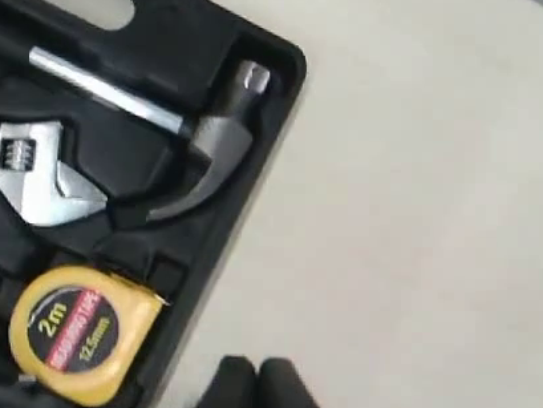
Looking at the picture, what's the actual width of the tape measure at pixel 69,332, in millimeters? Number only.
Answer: 55
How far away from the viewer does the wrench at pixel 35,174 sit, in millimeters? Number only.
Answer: 292
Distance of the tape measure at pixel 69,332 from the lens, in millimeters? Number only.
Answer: 281
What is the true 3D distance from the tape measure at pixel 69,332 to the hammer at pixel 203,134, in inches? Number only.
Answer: 4.2
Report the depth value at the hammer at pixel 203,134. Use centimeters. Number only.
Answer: 30.5
